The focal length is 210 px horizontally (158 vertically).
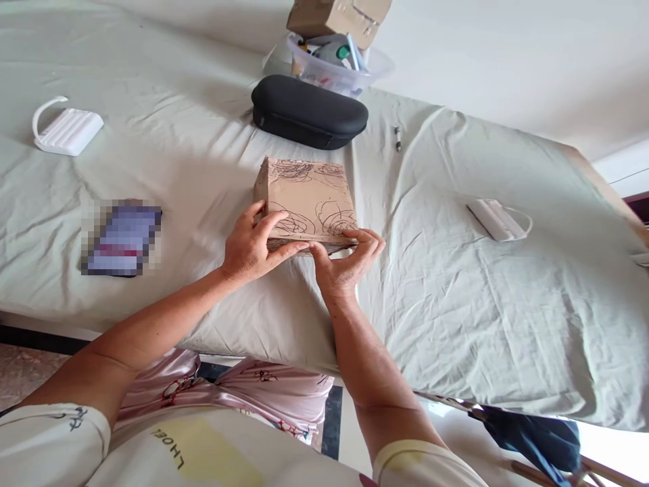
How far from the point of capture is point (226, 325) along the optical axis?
296 mm

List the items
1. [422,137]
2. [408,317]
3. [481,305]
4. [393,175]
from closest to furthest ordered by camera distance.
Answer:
[408,317] → [481,305] → [393,175] → [422,137]

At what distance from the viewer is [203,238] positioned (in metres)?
0.334

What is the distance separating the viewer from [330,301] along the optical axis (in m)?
0.339

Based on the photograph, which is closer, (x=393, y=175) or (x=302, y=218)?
(x=302, y=218)

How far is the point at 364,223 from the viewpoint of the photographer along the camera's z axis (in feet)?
1.727

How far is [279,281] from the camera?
1.212ft

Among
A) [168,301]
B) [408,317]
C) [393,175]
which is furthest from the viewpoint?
[393,175]

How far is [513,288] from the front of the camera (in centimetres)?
63.3

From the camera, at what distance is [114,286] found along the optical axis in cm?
23.4

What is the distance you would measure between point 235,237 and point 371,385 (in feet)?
1.033

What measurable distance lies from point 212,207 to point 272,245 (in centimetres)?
17.2

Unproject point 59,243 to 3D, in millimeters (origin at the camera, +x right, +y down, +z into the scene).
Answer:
(-399, -1, 217)

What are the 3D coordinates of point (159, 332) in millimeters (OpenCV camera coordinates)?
(-195, 146, 210)

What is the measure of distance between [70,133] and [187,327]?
1.666ft

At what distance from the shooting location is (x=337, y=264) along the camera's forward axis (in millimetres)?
323

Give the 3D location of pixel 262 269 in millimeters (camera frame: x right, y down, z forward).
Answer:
(-81, 46, 279)

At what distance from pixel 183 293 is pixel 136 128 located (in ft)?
1.666

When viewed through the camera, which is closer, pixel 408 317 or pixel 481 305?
pixel 408 317

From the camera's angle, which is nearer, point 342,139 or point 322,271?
point 322,271

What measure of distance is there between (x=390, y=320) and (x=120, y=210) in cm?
53.9

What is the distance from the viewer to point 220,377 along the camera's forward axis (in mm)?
382

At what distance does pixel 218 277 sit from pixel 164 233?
0.548 feet
